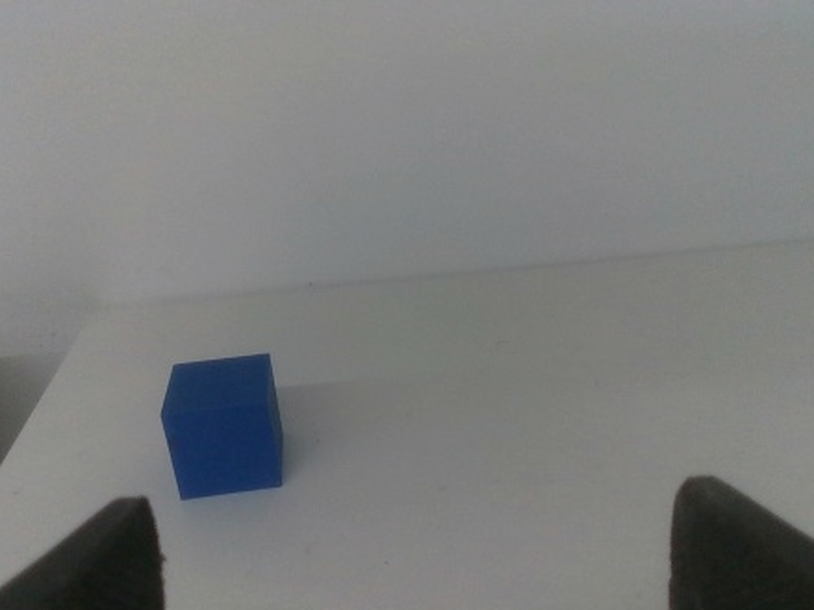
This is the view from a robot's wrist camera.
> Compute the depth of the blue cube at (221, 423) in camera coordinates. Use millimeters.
roughly 401 millimeters
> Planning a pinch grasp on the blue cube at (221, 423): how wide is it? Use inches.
roughly 2.1 inches
